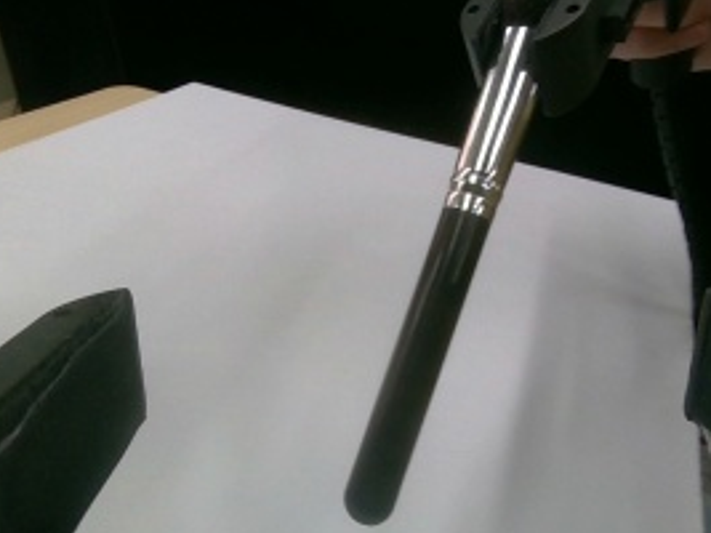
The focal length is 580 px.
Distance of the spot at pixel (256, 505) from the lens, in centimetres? The depth of the spot at pixel (256, 505) is 21.5 centimetres.
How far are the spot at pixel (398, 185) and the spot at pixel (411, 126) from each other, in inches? The vector from the spot at pixel (398, 185) to the spot at pixel (411, 126) has a length of 26.8 inches.
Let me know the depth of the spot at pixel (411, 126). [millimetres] From the viewpoint of this photo, the spot at pixel (411, 126) is 1105 millimetres away.
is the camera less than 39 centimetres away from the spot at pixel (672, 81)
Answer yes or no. Yes
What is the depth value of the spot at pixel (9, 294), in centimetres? Along the camera's viewing axis, the spot at pixel (9, 294) is 30.1 centimetres out.
